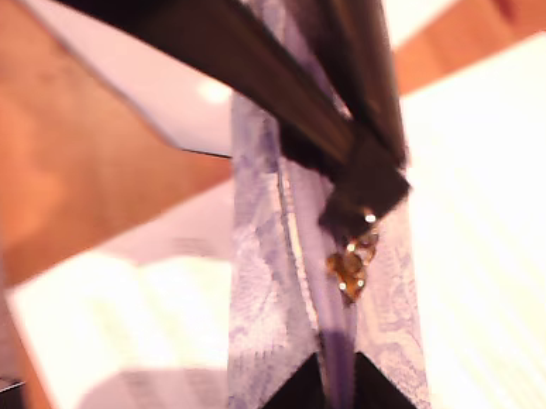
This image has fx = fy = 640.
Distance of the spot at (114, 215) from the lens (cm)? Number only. 29.4
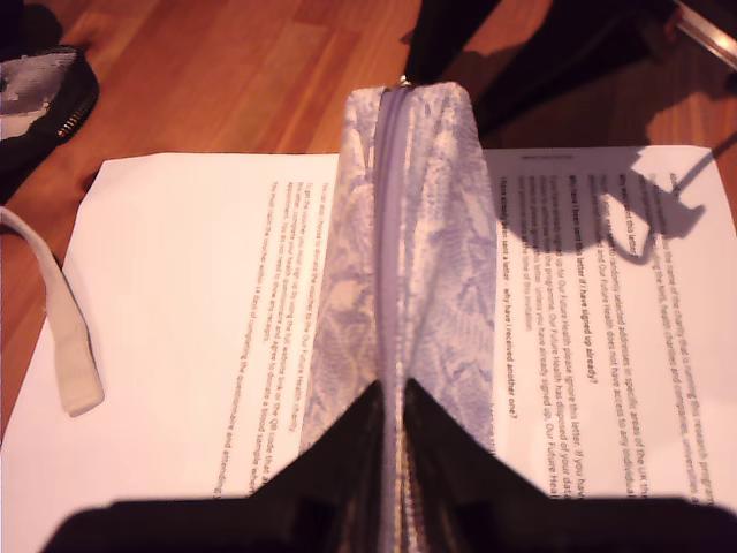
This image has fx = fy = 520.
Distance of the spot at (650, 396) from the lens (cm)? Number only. 19.5
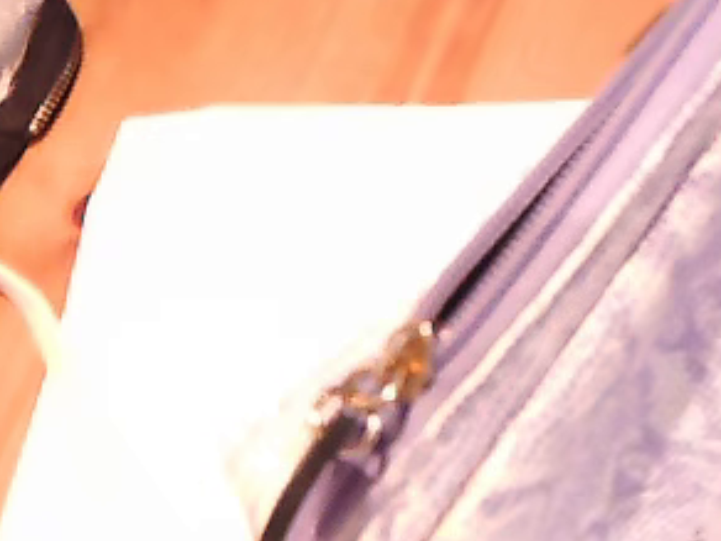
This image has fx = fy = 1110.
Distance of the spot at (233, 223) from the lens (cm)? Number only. 32.9
